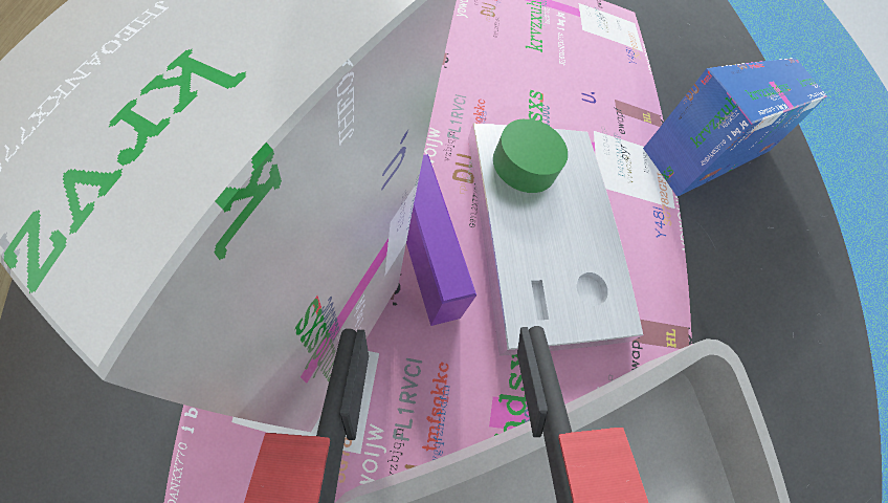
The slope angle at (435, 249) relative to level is 0°.
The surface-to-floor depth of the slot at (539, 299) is 0.004 m.
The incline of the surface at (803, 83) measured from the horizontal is 0°.
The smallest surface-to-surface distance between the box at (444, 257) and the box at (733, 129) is 0.150 m.
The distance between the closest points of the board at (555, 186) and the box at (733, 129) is 0.048 m.
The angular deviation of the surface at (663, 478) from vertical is 90°.
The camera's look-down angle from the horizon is 64°.
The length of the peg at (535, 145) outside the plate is 0.016 m.
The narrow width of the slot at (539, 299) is 0.005 m.
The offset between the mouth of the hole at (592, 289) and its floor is 0.005 m.
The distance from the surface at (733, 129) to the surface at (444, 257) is 0.167 m.
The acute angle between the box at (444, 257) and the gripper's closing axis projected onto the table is 74°.
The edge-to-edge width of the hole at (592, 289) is 0.017 m.
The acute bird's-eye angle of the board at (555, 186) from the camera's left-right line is 85°.
